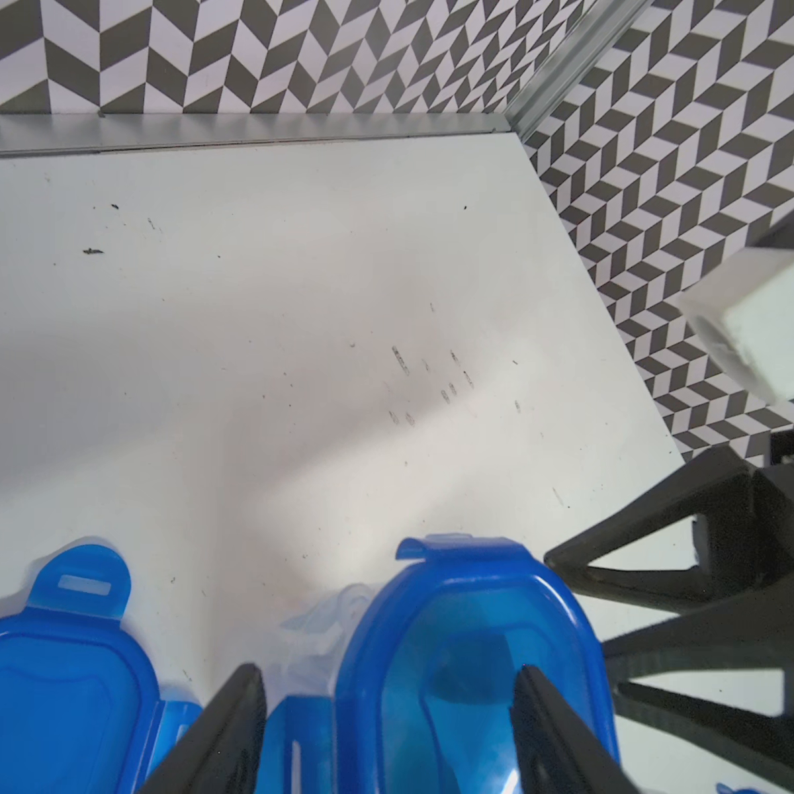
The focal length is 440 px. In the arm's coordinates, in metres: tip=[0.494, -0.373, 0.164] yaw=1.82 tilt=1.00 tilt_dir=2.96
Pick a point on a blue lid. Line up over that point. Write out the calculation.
Blue lid: pixel (33, 706)
Where the gripper would land: (371, 677)
Error right in the image ≈ -0.062 m
Error up in the image ≈ -0.015 m
Image right, in the arm's axes = (cos(yaw), sin(yaw)) = (cos(1.82), sin(1.82)) = (-0.247, 0.969)
Image up, in the arm's axes = (-sin(yaw), cos(yaw)) = (-0.969, -0.247)
Move = error right × image right + error up × image up = -0.062 × (-0.247, 0.969) + (-0.015) × (-0.969, -0.247) = (0.030, -0.056) m
Goal = tip + move = (0.494, -0.373) + (0.030, -0.056) = (0.524, -0.429) m
Length of the move = √(0.030² + (-0.056)²) = 0.064 m
Already lined up (within 0.02 m)? 0.064 ≥ 0.02, so no
